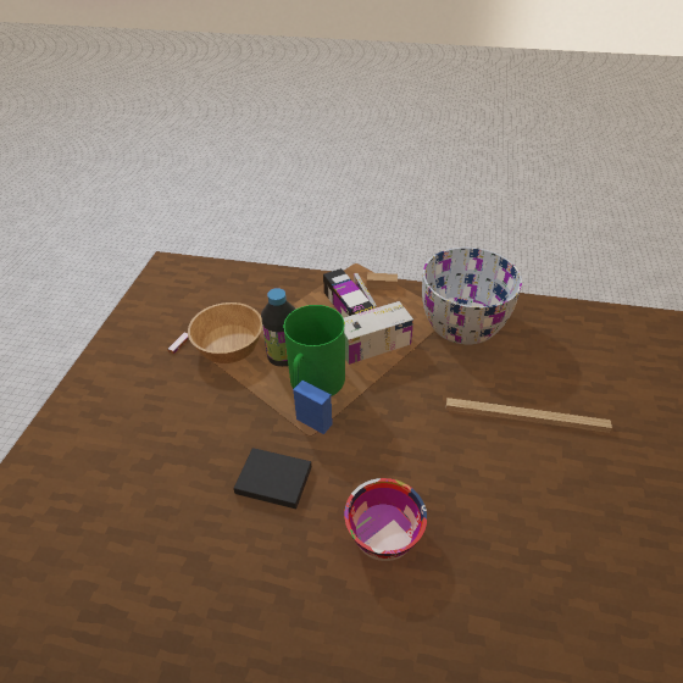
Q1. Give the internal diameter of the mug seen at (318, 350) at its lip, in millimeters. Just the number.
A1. 96

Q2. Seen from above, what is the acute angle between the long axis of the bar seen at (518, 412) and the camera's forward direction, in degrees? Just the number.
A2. 78

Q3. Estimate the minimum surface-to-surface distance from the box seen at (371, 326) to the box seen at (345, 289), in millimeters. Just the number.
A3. 8

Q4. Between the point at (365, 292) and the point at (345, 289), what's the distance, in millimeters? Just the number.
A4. 60

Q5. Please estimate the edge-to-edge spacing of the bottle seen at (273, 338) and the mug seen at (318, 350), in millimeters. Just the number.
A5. 8

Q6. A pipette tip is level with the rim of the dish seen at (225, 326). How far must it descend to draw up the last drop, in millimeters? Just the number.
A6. 41

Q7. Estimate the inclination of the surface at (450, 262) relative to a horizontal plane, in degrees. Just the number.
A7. 87

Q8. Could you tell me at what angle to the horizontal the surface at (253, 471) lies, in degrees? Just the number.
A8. 0

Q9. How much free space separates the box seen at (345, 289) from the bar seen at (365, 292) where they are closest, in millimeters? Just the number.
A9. 16

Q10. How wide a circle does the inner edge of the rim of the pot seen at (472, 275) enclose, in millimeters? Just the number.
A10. 171

